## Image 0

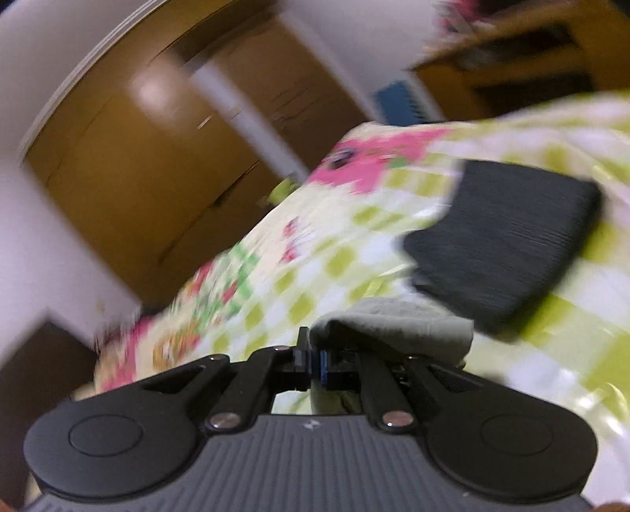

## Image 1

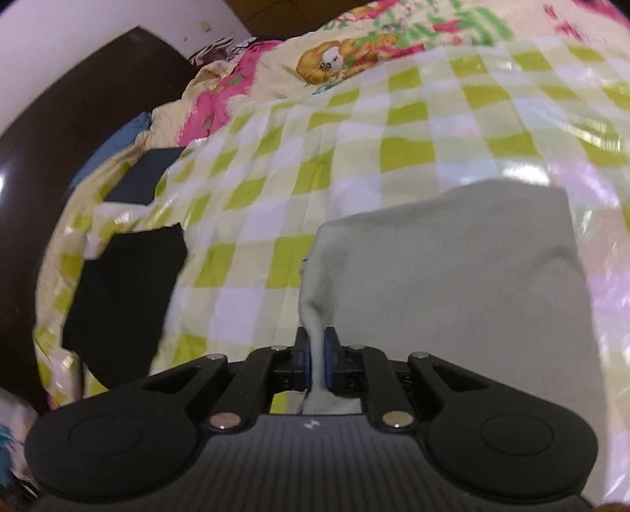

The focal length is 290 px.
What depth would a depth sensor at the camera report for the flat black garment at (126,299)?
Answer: 0.35 m
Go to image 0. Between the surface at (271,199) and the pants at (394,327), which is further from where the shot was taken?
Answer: The surface at (271,199)
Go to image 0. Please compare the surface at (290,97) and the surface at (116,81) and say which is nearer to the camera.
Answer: The surface at (116,81)
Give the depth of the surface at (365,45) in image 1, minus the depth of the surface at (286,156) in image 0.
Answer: -2.24 m
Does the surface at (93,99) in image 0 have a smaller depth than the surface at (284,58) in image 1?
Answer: Nope
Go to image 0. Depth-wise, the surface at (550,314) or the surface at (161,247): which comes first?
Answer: The surface at (550,314)
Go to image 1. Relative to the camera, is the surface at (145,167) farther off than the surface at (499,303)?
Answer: Yep
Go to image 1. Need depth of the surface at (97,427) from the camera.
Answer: 0.04 m
